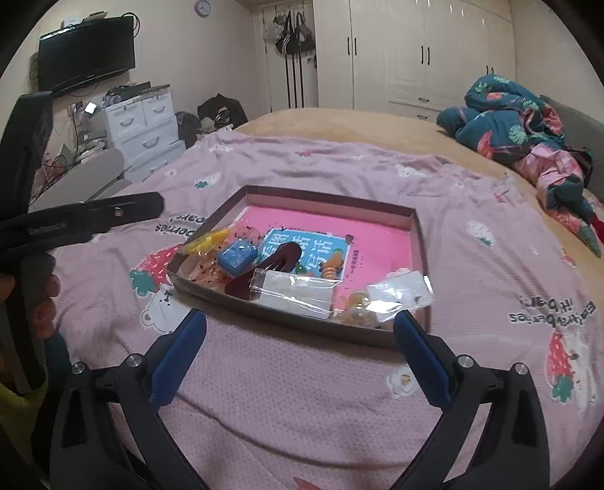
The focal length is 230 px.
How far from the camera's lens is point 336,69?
196.5 centimetres

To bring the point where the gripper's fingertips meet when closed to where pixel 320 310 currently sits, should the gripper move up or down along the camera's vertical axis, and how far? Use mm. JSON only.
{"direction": "down", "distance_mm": 23}

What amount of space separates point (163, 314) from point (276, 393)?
16.6 cm

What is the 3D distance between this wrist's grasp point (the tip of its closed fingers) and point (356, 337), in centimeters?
10.3

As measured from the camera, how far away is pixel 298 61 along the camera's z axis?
239.7 centimetres

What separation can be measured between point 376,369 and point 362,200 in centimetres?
25.9

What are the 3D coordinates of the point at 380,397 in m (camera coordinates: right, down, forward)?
(0.072, 0.134, 0.166)

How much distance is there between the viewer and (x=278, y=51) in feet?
7.666

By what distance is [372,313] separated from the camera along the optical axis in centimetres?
20.3

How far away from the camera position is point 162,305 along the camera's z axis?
249mm

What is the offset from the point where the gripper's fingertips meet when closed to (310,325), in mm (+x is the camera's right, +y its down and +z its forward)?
(9, 37, 81)

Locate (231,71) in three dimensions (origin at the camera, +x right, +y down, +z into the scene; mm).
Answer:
(-822, -2129, 2093)

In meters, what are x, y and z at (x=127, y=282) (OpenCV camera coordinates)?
(-0.254, 0.052, 0.271)

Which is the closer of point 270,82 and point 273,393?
point 273,393

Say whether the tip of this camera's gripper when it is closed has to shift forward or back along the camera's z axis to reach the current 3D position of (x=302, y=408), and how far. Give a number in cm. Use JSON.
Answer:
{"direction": "forward", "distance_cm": 3.8}

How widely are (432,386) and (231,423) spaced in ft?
0.559

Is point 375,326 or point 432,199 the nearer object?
point 375,326

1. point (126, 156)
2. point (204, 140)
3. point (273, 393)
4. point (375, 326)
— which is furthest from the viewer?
point (126, 156)

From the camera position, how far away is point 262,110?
3.038 m

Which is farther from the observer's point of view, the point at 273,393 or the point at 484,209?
the point at 484,209

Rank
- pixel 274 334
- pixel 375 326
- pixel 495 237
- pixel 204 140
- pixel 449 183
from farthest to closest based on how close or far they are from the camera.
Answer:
pixel 204 140 → pixel 449 183 → pixel 495 237 → pixel 274 334 → pixel 375 326

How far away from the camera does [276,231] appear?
1.182 feet

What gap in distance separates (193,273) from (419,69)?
276.4 centimetres

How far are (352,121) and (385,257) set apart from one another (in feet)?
3.358

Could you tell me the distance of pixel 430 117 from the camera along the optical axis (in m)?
1.968

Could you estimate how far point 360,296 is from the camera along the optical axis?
213mm

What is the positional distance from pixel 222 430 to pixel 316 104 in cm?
339.5
